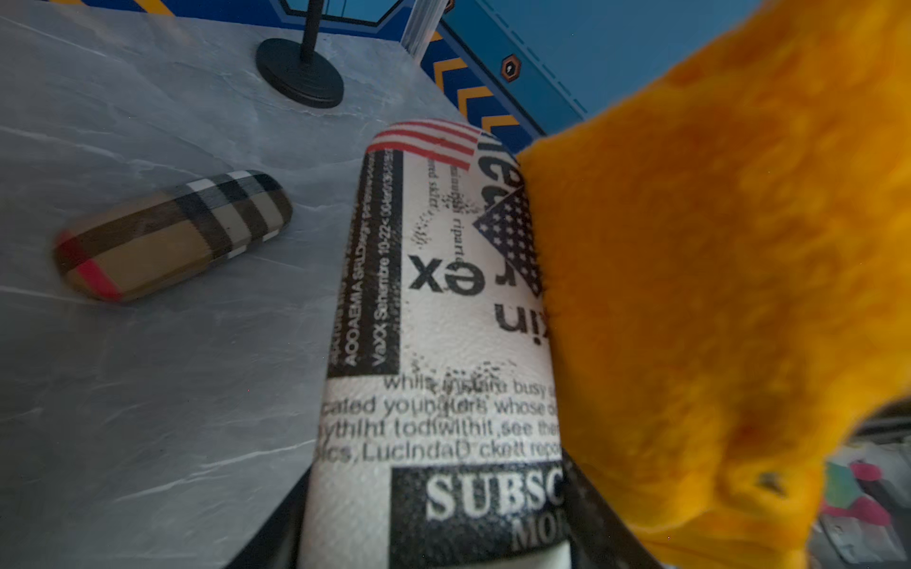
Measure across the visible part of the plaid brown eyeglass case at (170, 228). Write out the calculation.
True size ≈ 6.6 cm
Edges: (156, 192), (189, 277)
Size in the image = √((189 - 156)² + (277 - 192)²) = 91 px
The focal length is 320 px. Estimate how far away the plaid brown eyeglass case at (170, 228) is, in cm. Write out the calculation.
Depth = focal length × true size / size in the image = 320 × 6.6 / 91 = 23.2 cm
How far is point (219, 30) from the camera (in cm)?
41.6
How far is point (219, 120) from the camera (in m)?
0.348
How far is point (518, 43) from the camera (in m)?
0.641
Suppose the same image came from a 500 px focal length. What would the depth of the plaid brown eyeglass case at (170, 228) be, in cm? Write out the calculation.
Depth = focal length × true size / size in the image = 500 × 6.6 / 91 = 36.3 cm
